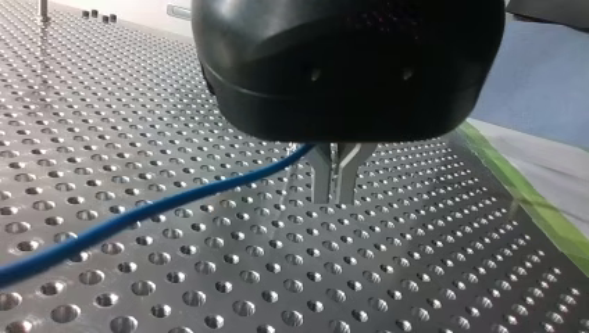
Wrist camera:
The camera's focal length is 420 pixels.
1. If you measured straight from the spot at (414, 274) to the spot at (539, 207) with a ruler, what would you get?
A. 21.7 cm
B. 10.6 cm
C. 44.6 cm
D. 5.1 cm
A.
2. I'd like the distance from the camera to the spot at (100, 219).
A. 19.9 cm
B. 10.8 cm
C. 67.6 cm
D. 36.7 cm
A.
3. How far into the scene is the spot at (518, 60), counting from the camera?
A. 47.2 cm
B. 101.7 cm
B.
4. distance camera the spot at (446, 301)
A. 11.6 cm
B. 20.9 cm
B.
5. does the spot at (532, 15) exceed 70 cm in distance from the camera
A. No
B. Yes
B.
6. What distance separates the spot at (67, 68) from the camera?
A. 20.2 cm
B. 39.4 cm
B.
